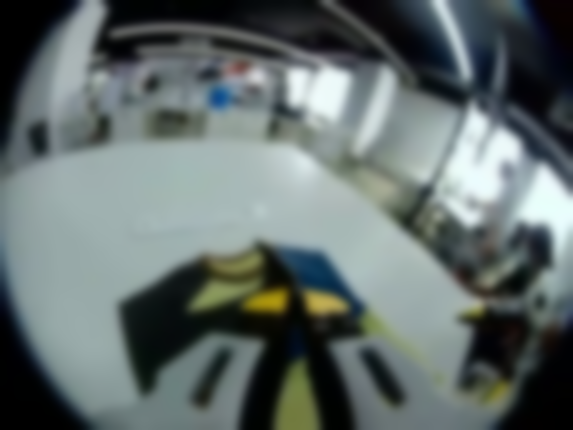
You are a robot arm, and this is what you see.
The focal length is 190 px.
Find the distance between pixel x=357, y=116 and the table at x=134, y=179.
roughly 425.3 cm
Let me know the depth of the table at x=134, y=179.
roughly 38.8 cm
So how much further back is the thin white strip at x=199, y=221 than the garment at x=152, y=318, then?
roughly 18.5 cm
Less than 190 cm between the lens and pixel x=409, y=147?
no
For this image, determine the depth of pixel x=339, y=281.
roughly 31.7 cm
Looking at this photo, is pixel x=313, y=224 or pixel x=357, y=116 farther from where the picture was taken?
pixel x=357, y=116
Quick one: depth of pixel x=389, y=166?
roughly 414.4 cm
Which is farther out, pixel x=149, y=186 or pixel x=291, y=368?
pixel x=149, y=186
